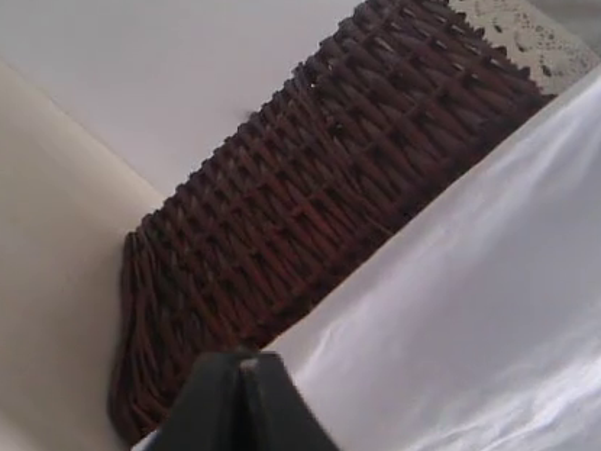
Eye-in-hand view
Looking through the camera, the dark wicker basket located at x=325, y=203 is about 15.4 inches away.
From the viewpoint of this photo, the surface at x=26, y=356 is 15.8 inches away.
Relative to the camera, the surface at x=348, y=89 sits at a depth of 17.0 inches.
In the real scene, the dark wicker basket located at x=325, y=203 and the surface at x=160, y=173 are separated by 13.4 inches, point to point.
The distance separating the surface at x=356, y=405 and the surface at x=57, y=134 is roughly 15.1 inches.
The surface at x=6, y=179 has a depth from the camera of 19.8 inches.
